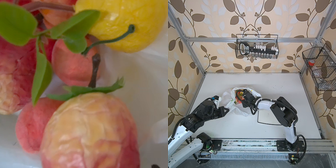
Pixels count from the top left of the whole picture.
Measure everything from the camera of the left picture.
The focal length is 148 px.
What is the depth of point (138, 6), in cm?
9.6
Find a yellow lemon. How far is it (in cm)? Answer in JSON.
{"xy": [126, 6], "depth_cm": 9.6}
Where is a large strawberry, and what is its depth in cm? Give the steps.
Pixel: (90, 143)
Edges: (40, 158), (139, 158)
Size in pixels = 139 - 40 = 99 px
True size ≈ 5.0 cm
Depth = focal length * true size / size in pixels = 148 * 5.0 / 99 = 7.5 cm
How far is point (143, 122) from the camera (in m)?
0.122
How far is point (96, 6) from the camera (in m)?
0.099
